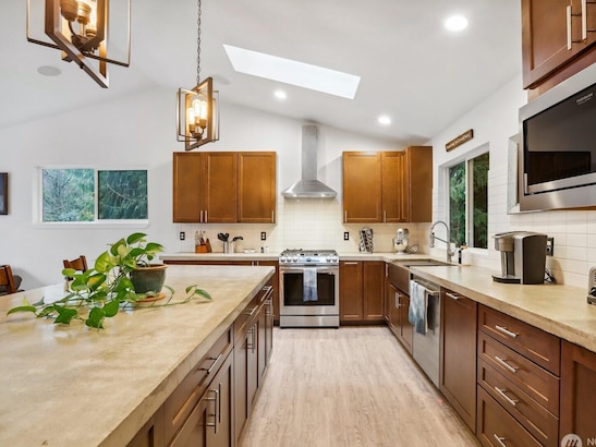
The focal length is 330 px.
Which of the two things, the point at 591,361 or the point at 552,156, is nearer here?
the point at 591,361

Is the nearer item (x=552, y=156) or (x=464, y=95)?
(x=552, y=156)

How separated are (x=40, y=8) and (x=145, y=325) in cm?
341

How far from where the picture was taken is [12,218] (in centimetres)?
506

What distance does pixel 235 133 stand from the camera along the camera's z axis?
4.86 meters

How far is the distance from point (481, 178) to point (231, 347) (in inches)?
116

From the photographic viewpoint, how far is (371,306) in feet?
13.5

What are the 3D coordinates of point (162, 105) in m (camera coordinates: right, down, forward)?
(-1.96, -1.72, 4.96)

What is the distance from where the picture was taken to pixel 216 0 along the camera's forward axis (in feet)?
8.58

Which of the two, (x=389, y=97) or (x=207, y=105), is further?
(x=389, y=97)

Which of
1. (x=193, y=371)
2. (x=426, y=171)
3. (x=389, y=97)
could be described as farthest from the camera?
(x=426, y=171)

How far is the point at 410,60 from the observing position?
2.65m

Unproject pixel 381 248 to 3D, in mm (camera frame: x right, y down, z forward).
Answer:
(1215, 355, 4734)

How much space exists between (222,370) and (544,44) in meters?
1.95

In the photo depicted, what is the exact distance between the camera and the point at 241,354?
1738mm

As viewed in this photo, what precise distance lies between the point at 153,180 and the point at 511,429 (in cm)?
488

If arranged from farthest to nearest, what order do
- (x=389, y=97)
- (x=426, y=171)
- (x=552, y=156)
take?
(x=426, y=171) > (x=389, y=97) > (x=552, y=156)

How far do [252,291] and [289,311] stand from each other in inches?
97.2

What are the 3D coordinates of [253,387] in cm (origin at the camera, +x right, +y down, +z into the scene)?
(-28, 103, 210)

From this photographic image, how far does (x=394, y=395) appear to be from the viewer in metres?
2.41

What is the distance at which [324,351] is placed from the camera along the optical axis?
10.9 ft

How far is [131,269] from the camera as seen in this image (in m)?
1.38

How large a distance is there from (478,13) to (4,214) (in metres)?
6.26
